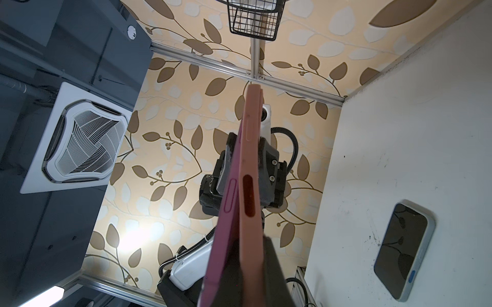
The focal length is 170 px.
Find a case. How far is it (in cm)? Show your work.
Position in the image: (248, 185)
Endpoints: (239, 195), (259, 195)
Apparent size = 259 - 239 = 20 px
Actual size ≈ 1.0 cm
Distance from the camera = focal length * actual size / apparent size = 170 * 1.0 / 20 = 8.5 cm
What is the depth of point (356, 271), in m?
0.415
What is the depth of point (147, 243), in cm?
77.7
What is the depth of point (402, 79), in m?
0.433
